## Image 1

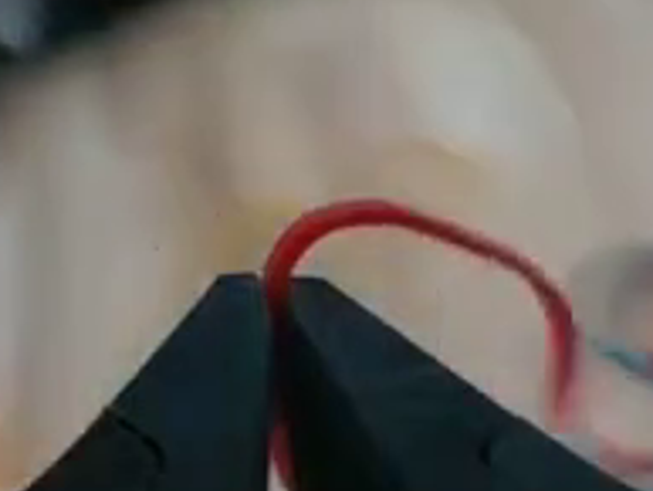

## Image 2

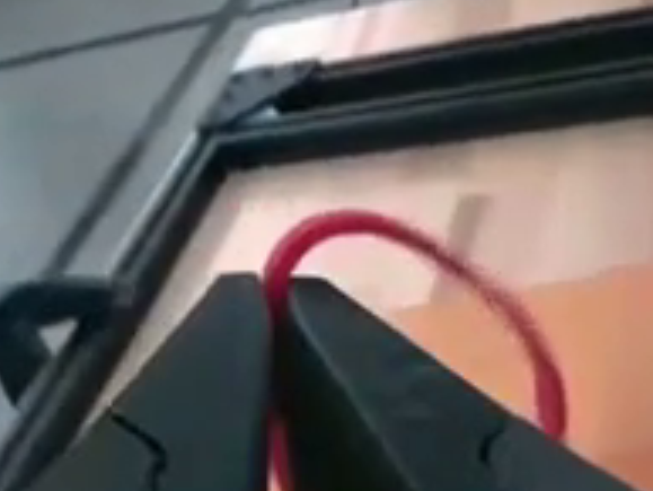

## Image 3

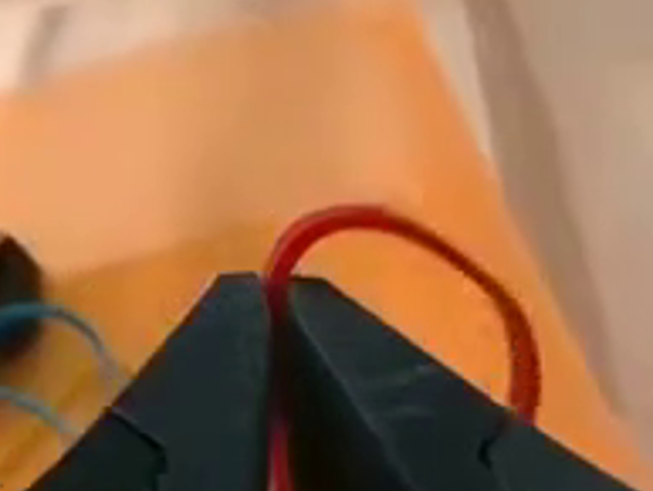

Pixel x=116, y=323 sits 0.322 m from the camera.
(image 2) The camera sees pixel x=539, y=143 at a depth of 0.540 m.
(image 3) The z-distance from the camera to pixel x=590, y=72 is 0.363 m.
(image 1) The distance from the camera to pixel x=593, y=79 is 0.386 m.
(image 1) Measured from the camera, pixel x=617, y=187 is 0.349 m away.
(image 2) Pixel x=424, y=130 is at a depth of 0.568 m.
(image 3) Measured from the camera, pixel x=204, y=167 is 0.343 m away.
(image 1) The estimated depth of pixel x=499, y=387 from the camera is 0.319 m.
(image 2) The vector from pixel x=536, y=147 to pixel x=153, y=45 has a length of 2.703 m.
